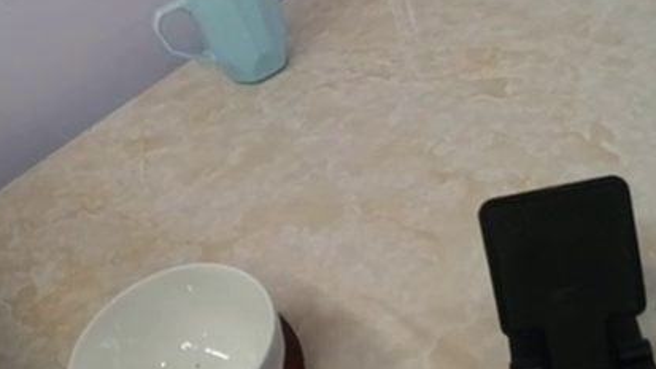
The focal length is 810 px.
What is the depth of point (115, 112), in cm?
81.3
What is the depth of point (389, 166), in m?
0.59
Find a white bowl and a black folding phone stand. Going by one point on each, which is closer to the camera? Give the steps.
White bowl: at (175, 366), depth ≈ 46.7 cm
Black folding phone stand: at (561, 244), depth ≈ 35.3 cm
Comparison: 35.3 < 46.7
Closer to the camera: black folding phone stand
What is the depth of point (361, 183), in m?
0.59
